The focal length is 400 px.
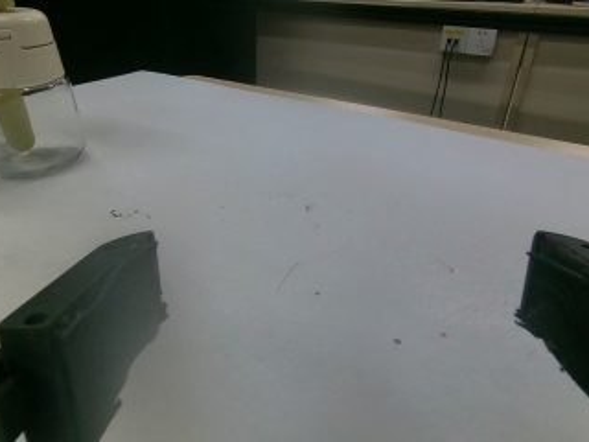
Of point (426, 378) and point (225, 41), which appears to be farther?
point (225, 41)

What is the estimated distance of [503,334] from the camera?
0.181m

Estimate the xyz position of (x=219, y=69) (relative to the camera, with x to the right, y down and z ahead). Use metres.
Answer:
(-0.251, -0.514, 1.357)

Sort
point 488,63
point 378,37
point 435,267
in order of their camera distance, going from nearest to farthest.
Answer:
point 435,267 < point 488,63 < point 378,37

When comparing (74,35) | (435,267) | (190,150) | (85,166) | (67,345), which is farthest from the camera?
(74,35)

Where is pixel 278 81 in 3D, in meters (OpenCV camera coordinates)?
(-0.066, -0.593, 1.708)

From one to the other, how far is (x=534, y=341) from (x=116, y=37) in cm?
109.0

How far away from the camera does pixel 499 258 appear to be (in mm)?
229

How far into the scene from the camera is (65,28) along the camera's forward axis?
0.866 metres

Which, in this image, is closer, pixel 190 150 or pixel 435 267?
pixel 435 267

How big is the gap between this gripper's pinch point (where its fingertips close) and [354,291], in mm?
100

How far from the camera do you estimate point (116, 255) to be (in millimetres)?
77

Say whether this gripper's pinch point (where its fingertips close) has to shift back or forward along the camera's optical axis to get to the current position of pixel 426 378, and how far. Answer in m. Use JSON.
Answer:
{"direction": "forward", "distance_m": 0.049}

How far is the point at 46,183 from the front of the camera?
1.014 feet

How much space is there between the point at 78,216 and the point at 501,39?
55.17 inches

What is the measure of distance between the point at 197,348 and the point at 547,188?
0.284 m

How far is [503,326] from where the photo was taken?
0.607 feet

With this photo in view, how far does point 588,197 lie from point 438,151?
0.406 feet

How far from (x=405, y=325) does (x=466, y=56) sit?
139.2cm

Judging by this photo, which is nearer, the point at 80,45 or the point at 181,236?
the point at 181,236

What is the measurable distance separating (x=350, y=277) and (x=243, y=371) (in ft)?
0.258

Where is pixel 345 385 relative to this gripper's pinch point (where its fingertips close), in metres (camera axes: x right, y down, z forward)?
(0.009, 0.057, 0.047)

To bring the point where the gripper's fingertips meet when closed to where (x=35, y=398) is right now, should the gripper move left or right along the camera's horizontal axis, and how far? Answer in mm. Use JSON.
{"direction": "left", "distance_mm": 50}

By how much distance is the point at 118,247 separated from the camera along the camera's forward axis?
8.0 cm

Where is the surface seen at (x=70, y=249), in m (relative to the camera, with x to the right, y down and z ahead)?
(-0.131, 0.017, 0.237)

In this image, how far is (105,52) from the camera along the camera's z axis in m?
0.962

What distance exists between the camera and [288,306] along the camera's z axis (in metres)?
0.196
